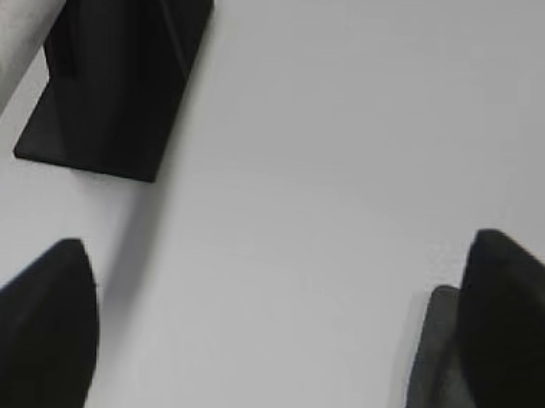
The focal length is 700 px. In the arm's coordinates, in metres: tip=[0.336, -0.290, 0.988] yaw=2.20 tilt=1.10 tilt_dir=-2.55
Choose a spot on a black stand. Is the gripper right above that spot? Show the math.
Black stand: pixel (124, 13)
Where the gripper would land: below the image
Gap right in the image ≈ -0.067 m
Gap up in the image ≈ 0.231 m
Image right, in the arm's axes = (cos(yaw), sin(yaw)) = (cos(2.20), sin(2.20)) = (-0.589, 0.808)
Image up, in the arm's axes = (-sin(yaw), cos(yaw)) = (-0.808, -0.589)
Move = gap right * image right + gap up * image up = -0.067 * (-0.589, 0.808) + 0.231 * (-0.808, -0.589) = (-0.147, -0.190) m
New position = tip + move = (0.336, -0.290) + (-0.147, -0.190) = (0.189, -0.480) m
Length of the move = sqrt((-0.147)^2 + (-0.190)^2) = 0.240 m
Lined up (within 0.02 m)? 0.240 >= 0.02, so no
